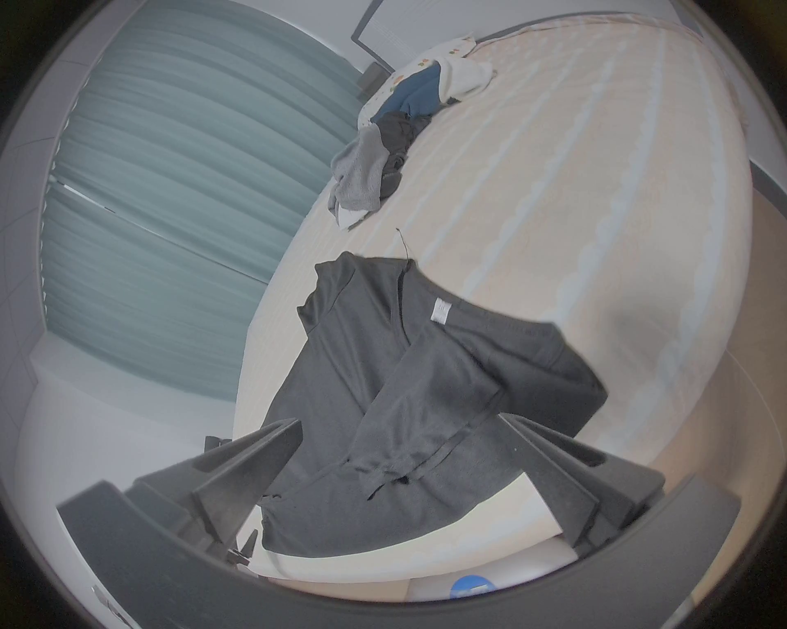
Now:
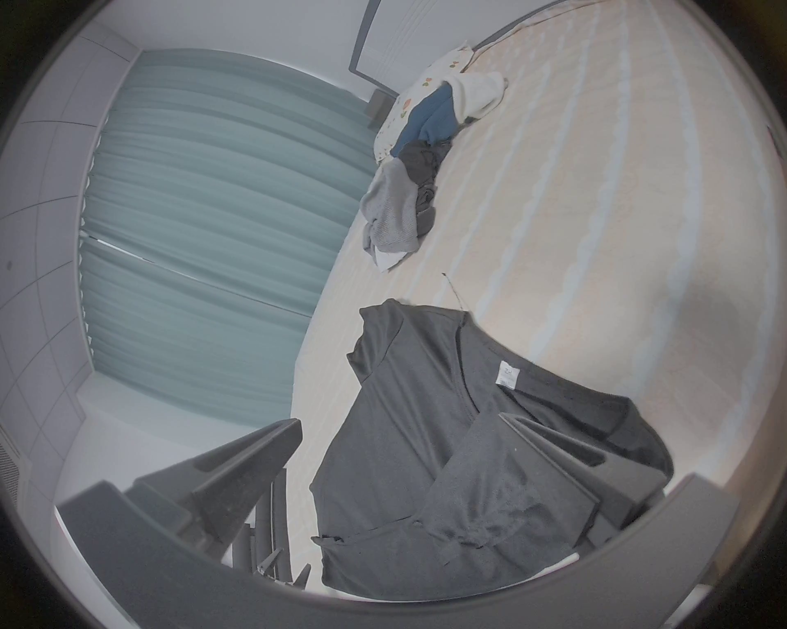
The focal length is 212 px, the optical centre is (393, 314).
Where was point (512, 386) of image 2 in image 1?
[443, 320]
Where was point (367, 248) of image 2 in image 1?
[331, 208]
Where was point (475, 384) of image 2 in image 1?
[410, 321]
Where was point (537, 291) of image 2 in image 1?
[476, 240]
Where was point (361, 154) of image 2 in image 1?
[345, 124]
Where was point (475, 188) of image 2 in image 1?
[440, 158]
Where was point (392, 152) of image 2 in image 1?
[372, 119]
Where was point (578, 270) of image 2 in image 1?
[514, 222]
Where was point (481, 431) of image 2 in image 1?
[411, 364]
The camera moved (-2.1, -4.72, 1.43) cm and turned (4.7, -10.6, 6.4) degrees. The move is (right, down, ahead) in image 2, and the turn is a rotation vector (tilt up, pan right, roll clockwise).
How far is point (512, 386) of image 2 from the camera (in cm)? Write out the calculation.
Same point in image 1: (443, 320)
Lens distortion: too large to triangulate
Estimated depth: about 15.9 cm
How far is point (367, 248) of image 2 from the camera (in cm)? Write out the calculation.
Same point in image 1: (331, 208)
Lens distortion: too large to triangulate
Estimated depth: about 53.6 cm
